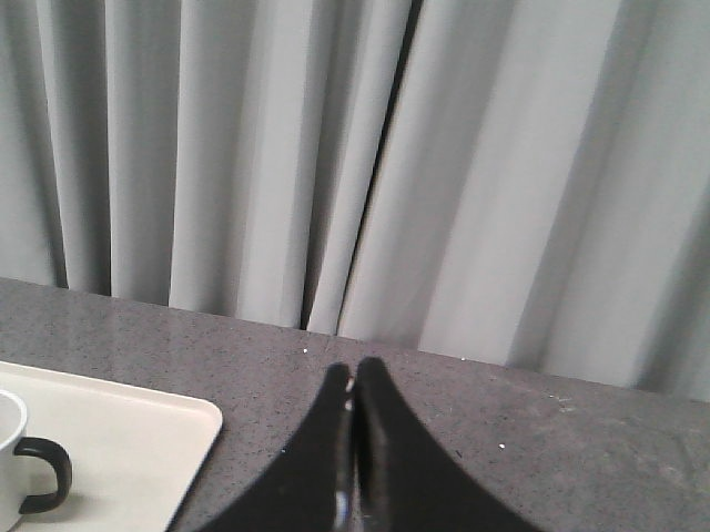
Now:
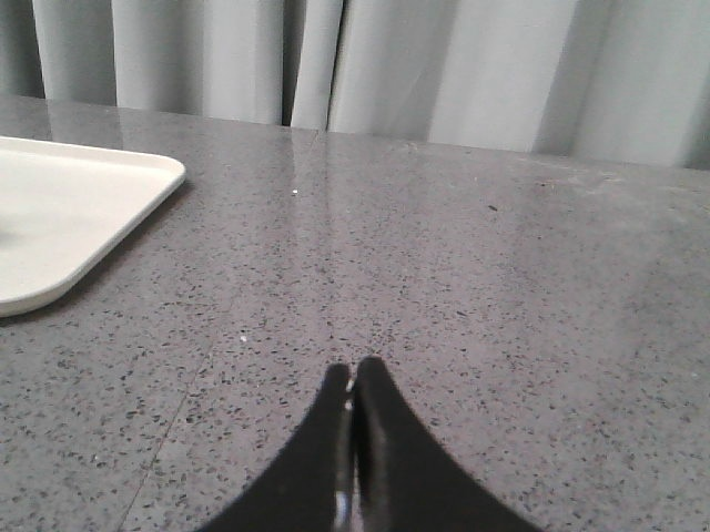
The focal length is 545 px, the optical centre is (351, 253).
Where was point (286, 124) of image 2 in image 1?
[304, 328]
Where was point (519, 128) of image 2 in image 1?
[494, 345]
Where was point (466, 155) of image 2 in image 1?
[448, 372]
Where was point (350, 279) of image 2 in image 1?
out of view
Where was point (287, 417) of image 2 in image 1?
out of view
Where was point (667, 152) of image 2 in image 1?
[618, 374]
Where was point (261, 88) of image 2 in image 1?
[285, 301]
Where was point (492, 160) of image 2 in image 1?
[468, 378]
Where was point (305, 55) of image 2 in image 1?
[322, 281]
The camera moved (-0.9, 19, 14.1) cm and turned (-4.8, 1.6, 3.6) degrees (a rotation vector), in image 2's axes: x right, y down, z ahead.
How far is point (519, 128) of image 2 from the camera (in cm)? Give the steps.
Match in image 1: (494, 345)
Lens distortion: small
Corrected for the turn = (494, 345) rotated by (4.8, -1.6, -3.6) degrees = (481, 290)
Parallax in y = 290 - 128 = 162 px
Pixels from centre = 290 - 253 = 37 px
Depth = (focal length * move down - pixels from centre * move ahead) / parallax = (545 * 19 - 37 * 14.1) / 162 = (10355 - 521.7) / 162 = 9833.3 / 162 = 60.7 cm
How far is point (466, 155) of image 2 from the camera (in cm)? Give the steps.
Match in image 1: (448, 372)
Lens distortion: small
Corrected for the turn = (448, 372) rotated by (4.8, -1.6, -3.6) degrees = (437, 319)
Parallax in y = 319 - 155 = 164 px
Pixels from centre = 319 - 253 = 66 px
Depth = (focal length * move down - pixels from centre * move ahead) / parallax = (545 * 19 - 66 * 14.1) / 164 = (10355 - 930.6) / 164 = 9424.4 / 164 = 57.5 cm
